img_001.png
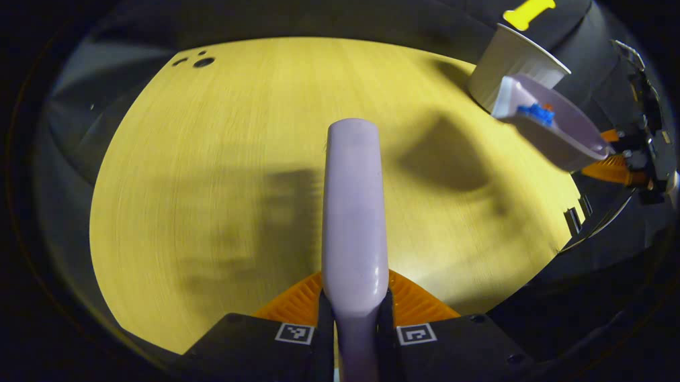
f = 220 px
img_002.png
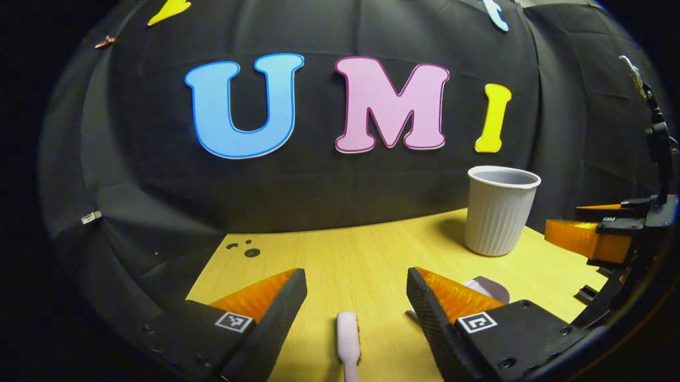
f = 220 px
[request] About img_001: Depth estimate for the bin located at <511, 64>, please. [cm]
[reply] 27.6cm
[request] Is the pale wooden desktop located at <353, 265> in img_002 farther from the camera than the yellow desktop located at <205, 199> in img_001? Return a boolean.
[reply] true
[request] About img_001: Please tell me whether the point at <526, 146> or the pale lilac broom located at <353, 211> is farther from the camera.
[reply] the point at <526, 146>
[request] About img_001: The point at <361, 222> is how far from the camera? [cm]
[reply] 11.8cm
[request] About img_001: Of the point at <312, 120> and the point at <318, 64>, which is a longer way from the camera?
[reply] the point at <318, 64>
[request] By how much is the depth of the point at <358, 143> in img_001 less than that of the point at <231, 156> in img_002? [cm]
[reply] 35.8cm
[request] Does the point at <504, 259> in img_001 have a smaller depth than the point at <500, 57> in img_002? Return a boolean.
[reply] true
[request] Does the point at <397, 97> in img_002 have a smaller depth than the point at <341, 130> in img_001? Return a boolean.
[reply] false
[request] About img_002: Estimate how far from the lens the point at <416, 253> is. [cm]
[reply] 51.8cm
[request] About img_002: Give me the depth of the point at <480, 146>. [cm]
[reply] 57.4cm
